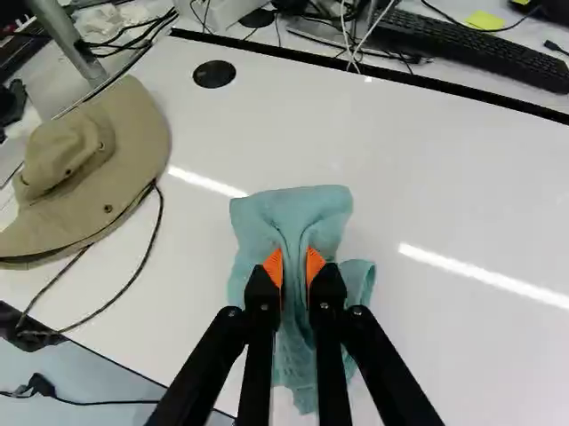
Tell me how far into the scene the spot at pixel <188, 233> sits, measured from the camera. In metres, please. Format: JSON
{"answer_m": 0.304}
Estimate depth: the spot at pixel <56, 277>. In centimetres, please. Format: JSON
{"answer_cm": 27.8}
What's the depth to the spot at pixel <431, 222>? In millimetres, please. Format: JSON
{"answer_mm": 307}
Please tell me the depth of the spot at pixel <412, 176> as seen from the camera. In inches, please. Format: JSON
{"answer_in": 13.3}
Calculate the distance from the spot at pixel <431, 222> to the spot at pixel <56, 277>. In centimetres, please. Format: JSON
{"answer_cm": 52.9}
